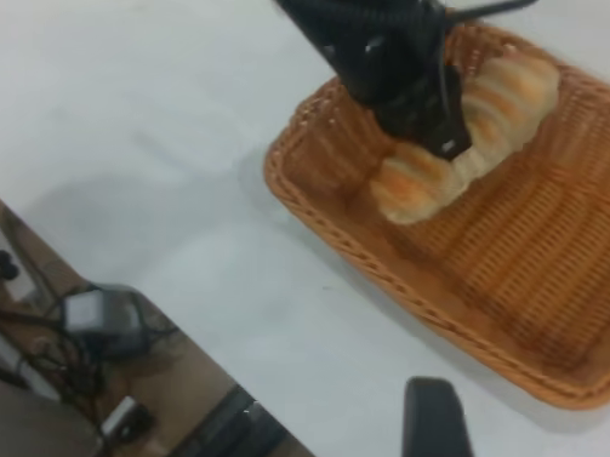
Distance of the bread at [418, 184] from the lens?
52.2 cm
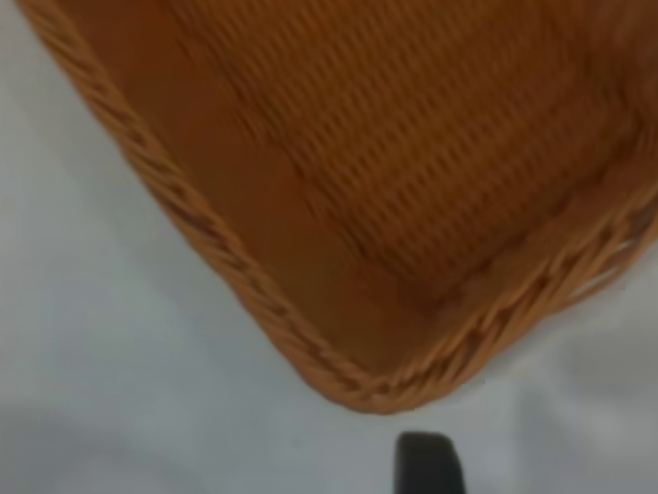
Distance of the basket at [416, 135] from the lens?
39.4 cm
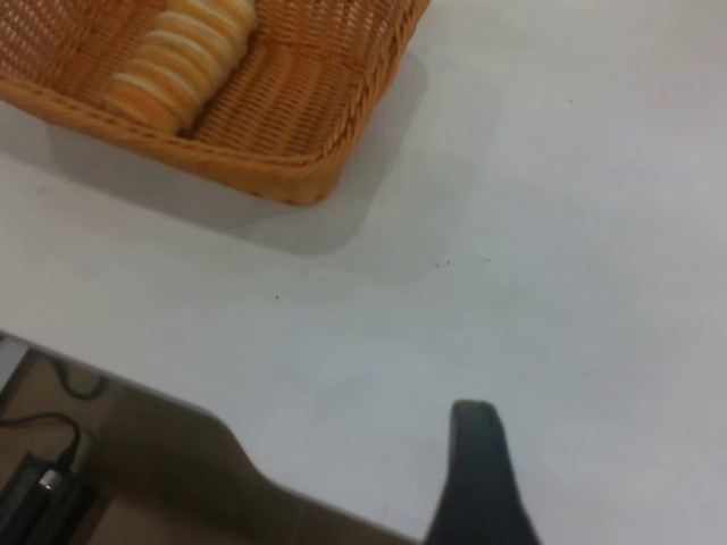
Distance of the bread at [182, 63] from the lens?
48.8 cm
